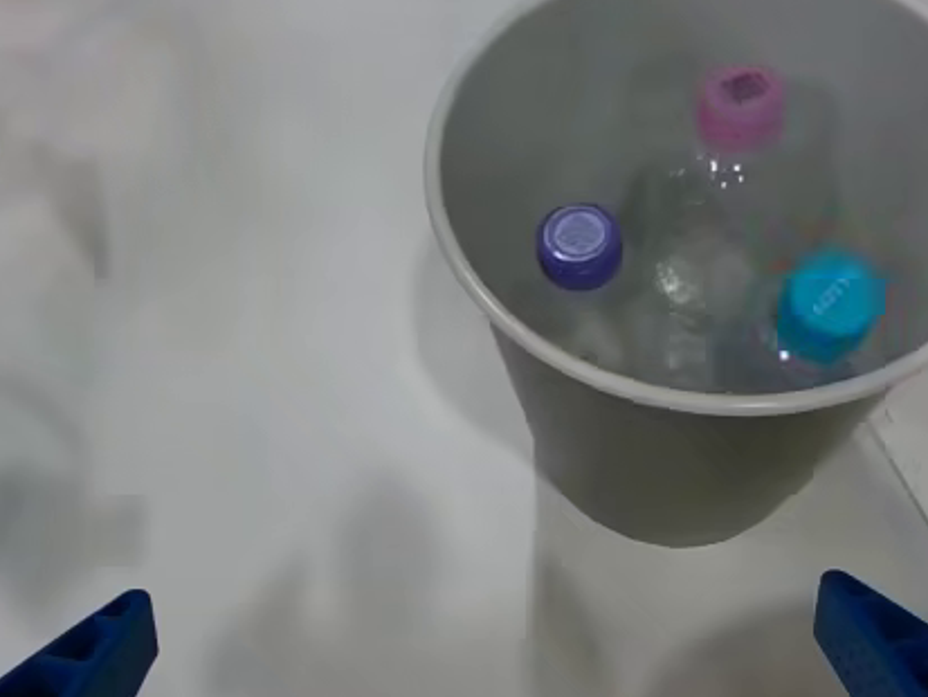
Operator: how wide would u say the pink cap at (x=735, y=109) is
In millimetres, please.
Robot: About 30 mm.
Operator: Camera-to-pink cap at (x=735, y=109) range, in millimetres?
Robot: The depth is 323 mm.
